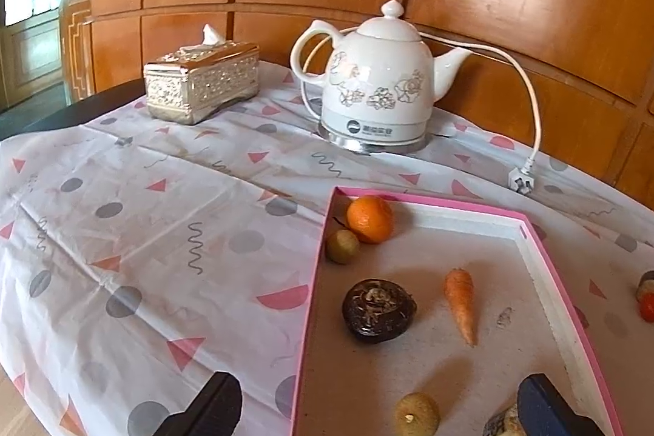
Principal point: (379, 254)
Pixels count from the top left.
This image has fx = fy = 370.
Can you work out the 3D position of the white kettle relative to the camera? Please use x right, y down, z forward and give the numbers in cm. (-0.2, -21.1, 40.3)
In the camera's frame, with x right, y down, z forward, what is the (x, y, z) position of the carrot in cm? (5.8, 2.5, 25.7)
